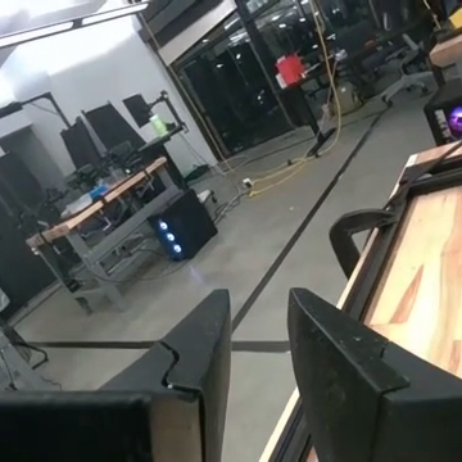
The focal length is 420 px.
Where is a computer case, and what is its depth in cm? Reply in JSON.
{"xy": [185, 226], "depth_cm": 374.6}
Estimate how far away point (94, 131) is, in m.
4.142
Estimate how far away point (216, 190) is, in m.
4.967
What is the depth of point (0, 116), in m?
3.945
